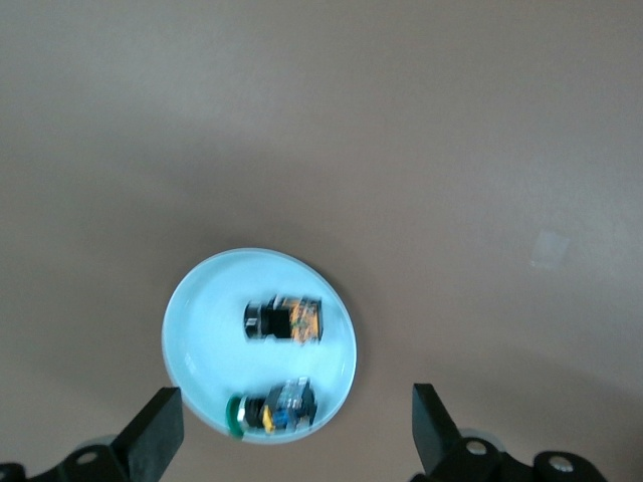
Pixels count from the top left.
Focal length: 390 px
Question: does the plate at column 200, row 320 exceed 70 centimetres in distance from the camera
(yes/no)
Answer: no

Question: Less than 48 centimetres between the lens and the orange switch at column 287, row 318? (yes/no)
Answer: yes

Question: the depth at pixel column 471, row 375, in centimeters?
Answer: 34.7

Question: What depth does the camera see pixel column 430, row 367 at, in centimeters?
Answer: 35.2

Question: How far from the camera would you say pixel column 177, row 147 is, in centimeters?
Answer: 36.0

